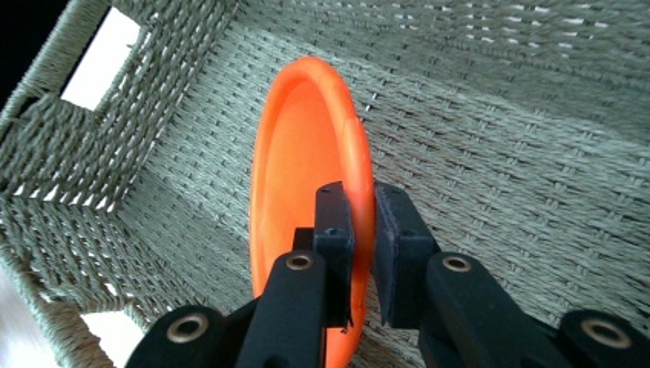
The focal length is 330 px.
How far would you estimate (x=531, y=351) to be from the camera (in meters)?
0.047

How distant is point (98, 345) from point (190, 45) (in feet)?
0.832

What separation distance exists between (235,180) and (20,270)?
141 mm

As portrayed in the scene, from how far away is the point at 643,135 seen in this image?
171 mm

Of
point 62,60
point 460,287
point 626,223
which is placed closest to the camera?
point 460,287

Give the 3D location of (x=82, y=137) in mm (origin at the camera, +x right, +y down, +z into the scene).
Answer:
(-198, -38, 270)

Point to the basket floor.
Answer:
(492, 175)

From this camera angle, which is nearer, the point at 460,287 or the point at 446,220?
the point at 460,287

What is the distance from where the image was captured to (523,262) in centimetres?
17.9

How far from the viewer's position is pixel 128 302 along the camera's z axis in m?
0.204

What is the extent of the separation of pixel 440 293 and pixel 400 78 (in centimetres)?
20.0

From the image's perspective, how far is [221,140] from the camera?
293 mm

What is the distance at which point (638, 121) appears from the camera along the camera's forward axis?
0.568 feet

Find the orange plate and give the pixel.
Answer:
[307, 170]

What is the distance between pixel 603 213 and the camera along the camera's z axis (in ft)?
0.560

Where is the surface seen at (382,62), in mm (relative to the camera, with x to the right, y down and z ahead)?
(43, -90, 245)

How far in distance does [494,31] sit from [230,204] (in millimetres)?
220

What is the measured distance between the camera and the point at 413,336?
0.192 metres
